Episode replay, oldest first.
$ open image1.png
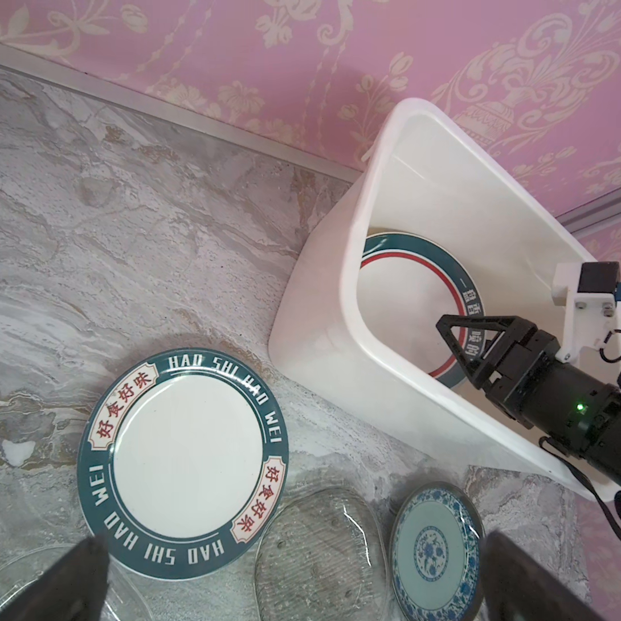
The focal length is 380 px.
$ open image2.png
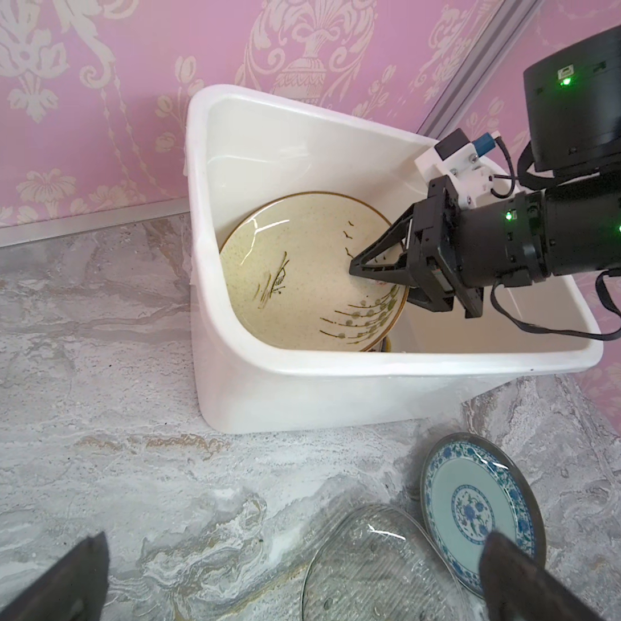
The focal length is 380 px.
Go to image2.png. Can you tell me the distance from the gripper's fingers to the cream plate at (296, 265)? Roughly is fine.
roughly 12 inches

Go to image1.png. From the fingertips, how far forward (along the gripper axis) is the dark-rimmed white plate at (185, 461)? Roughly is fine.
roughly 8 inches

